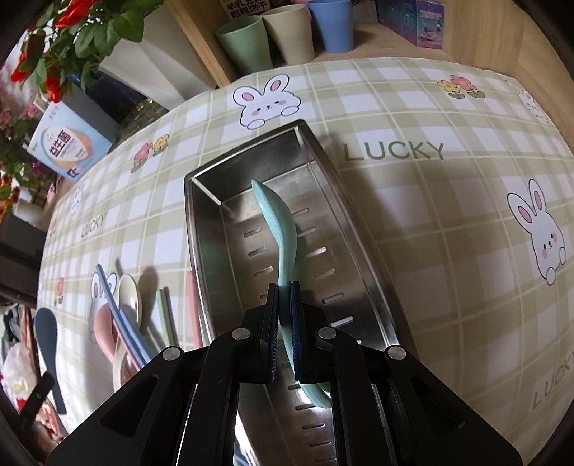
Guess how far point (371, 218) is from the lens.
I'd estimate 0.142 m.

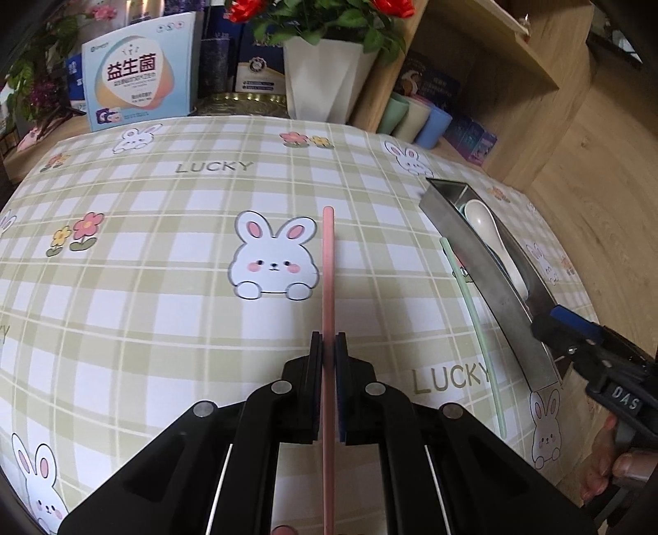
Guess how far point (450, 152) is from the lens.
I'd estimate 0.590 m.

